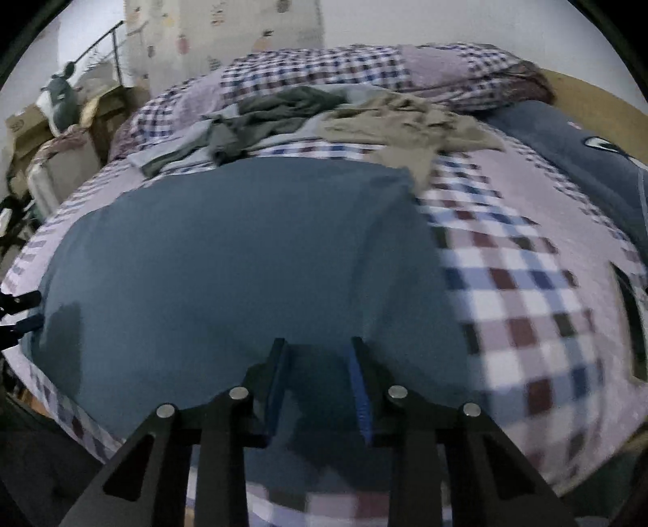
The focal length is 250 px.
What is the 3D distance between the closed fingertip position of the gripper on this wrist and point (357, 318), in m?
0.026

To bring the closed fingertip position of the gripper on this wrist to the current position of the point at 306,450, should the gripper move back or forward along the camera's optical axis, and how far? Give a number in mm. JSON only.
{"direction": "back", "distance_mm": 33}

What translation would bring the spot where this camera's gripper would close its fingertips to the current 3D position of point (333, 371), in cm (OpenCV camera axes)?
(0.5, 0.9, -1.1)

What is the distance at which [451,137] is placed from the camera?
374mm

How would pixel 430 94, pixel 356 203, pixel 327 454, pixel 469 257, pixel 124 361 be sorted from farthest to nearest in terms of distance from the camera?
pixel 430 94, pixel 356 203, pixel 469 257, pixel 124 361, pixel 327 454

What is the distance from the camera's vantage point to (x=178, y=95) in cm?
67.7

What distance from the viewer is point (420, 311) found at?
0.135 meters

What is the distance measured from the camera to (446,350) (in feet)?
0.385

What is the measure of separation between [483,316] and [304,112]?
537 millimetres

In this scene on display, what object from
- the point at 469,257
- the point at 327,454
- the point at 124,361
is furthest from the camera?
the point at 469,257

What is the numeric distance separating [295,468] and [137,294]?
17.7 centimetres

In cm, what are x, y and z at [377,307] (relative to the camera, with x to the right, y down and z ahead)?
(3.3, 1.5, 13.9)

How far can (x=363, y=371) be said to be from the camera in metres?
0.091

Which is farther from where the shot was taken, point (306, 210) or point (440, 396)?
point (306, 210)

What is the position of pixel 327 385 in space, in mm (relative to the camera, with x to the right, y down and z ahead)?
(4, 51, 114)

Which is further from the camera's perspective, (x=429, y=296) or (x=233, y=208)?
(x=233, y=208)

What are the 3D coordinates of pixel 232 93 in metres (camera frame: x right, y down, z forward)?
(-0.300, -0.644, 0.634)

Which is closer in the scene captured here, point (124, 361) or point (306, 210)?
point (124, 361)

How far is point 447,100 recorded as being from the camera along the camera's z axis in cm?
60.6

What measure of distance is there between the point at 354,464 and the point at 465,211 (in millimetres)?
255

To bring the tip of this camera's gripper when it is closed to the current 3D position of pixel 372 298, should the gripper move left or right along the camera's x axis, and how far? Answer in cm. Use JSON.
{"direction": "right", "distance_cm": 2.9}

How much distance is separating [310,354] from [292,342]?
12 millimetres

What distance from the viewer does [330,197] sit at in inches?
8.55

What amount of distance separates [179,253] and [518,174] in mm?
561

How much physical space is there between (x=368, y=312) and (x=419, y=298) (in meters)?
0.033

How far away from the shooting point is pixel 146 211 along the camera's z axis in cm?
25.6

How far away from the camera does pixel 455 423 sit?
0.202 feet
